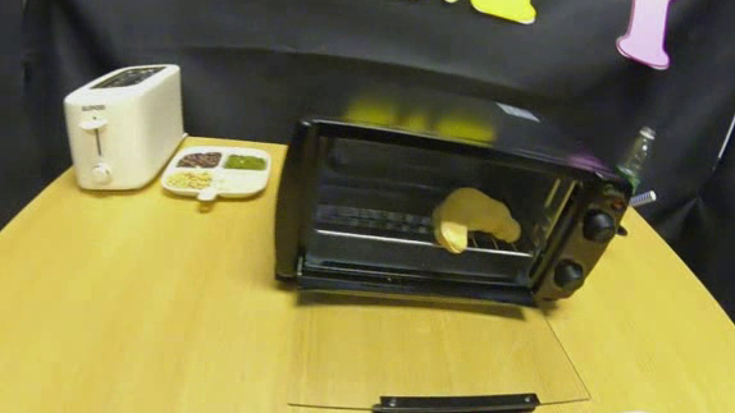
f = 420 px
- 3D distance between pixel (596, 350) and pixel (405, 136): 339 millimeters.
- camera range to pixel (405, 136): 325 millimeters.
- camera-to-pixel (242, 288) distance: 388 millimeters.
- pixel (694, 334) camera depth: 430 millimeters.
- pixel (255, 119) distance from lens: 782 millimeters.
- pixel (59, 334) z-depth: 276 millimeters.
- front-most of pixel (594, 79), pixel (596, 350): Pixel (596, 350).
